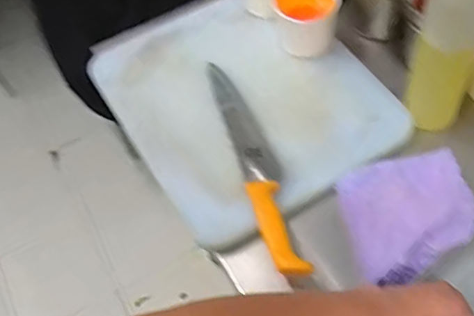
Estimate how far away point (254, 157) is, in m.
0.651
